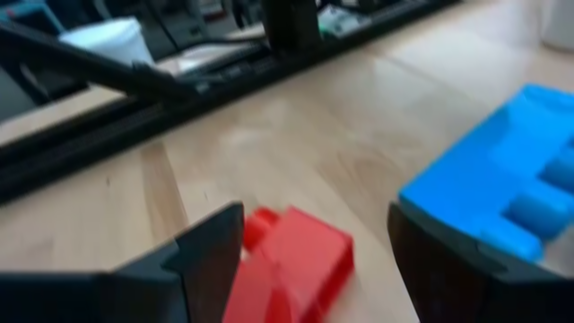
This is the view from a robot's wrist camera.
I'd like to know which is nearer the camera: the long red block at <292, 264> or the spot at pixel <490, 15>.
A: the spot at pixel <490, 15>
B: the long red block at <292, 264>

B: the long red block at <292, 264>

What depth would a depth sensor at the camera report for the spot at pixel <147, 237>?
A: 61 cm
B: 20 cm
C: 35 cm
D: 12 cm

B: 20 cm

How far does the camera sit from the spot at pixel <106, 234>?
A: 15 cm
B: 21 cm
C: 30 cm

B: 21 cm

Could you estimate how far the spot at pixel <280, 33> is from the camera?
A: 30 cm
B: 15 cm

A: 30 cm

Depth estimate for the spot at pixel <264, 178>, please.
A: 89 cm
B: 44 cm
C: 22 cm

C: 22 cm

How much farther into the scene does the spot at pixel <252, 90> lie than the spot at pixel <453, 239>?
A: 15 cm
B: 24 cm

B: 24 cm

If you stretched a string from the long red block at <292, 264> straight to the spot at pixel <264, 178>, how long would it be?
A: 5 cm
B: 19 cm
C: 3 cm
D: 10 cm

D: 10 cm

